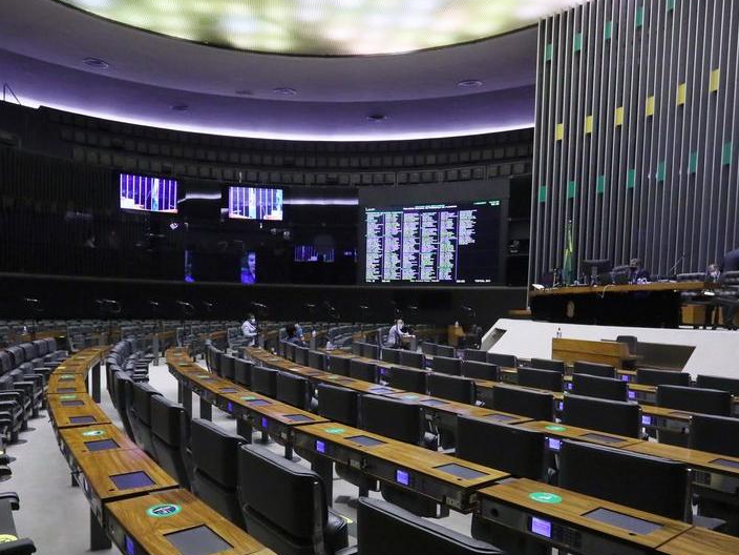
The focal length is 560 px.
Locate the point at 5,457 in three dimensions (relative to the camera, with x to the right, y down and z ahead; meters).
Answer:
(-1.80, 0.89, 2.62)

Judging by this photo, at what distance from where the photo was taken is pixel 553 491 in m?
2.17

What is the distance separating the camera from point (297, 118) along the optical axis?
774 inches

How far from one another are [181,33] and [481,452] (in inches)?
543

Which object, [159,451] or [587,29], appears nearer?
[159,451]

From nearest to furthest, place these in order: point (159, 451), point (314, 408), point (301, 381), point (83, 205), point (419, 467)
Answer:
point (419, 467)
point (159, 451)
point (301, 381)
point (314, 408)
point (83, 205)

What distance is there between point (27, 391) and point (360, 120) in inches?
651

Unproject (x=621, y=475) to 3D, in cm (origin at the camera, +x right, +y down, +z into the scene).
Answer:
(105, 83, 241)

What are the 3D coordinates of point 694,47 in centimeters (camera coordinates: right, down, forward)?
(617, -439, 1118)

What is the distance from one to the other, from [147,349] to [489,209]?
398 inches

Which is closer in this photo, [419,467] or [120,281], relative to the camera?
[419,467]

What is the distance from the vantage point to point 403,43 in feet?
47.7

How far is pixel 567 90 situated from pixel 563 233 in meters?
3.39

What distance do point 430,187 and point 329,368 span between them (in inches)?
456

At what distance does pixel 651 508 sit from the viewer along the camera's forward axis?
7.62 feet

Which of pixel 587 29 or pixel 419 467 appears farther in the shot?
pixel 587 29

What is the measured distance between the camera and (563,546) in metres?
1.88

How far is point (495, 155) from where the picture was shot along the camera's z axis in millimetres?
17871

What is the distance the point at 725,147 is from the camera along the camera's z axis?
1060 centimetres

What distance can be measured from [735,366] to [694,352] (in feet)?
1.74

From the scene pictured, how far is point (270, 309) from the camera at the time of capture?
17829mm

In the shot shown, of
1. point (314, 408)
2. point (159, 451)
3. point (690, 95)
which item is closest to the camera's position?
point (159, 451)

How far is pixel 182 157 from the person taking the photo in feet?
58.0
